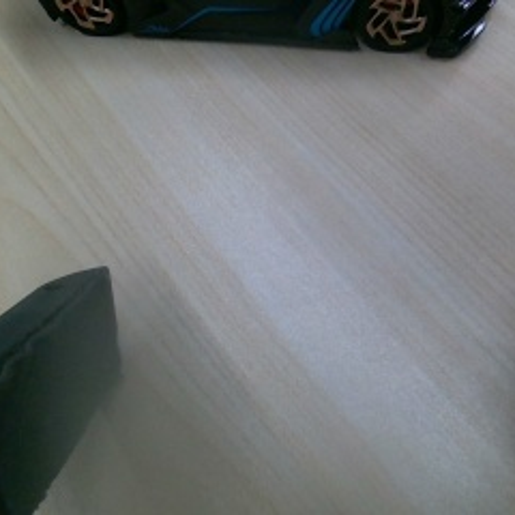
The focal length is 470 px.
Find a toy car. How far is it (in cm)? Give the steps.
Pixel: (398, 26)
Edge pixels: (76, 28), (481, 28)
Span in the image = 481 - 76 = 405 px
Real span ~ 12.3 cm
Distance from the camera = focal length * real span / span in the image = 470 * 12.3 / 405 = 14.3 cm
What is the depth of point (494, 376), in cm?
9.6
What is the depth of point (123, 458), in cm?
9.0
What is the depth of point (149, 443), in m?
0.09
